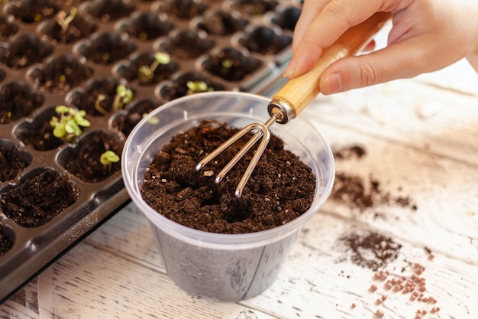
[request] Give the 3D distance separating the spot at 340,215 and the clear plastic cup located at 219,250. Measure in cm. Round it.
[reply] 11 cm.
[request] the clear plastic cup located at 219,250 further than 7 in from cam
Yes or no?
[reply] Yes.
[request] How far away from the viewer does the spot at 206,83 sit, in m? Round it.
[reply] 0.48 m.
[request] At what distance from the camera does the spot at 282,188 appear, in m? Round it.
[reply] 0.37 m.
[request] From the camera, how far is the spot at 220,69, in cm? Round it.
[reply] 50 cm.
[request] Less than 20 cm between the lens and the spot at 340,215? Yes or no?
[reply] No.
